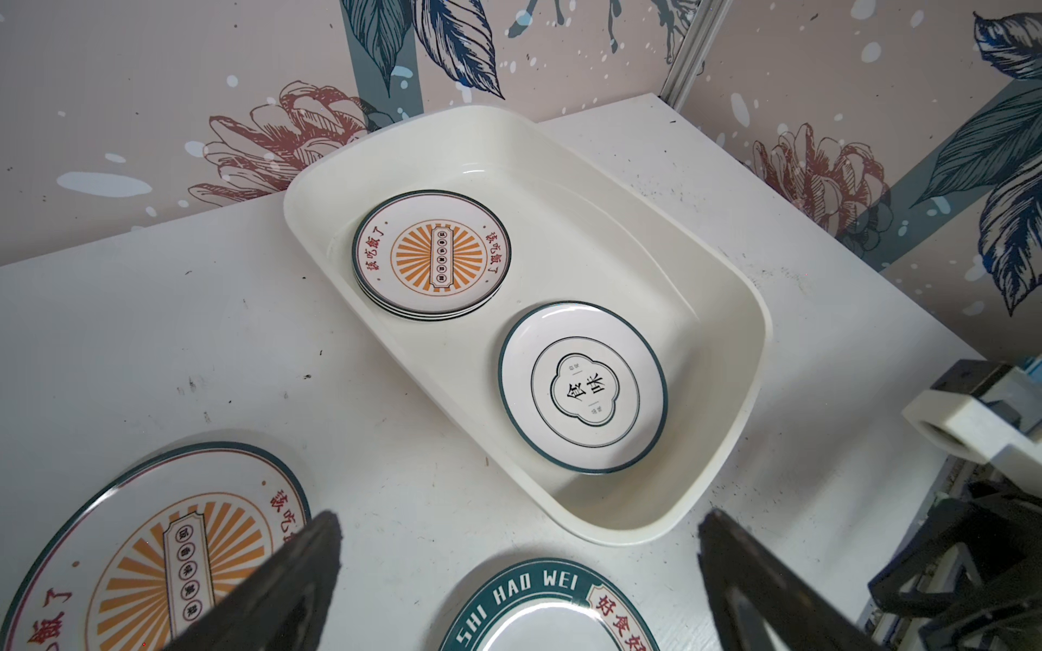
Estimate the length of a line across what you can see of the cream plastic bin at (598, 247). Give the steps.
Actual size ≈ 47.1 cm
Opposite edges: (378, 132), (719, 467)
Apparent size = √((719 − 378)² + (467 − 132)²) = 478 px
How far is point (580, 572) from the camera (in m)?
0.299
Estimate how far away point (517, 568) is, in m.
0.294
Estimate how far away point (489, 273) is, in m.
0.433
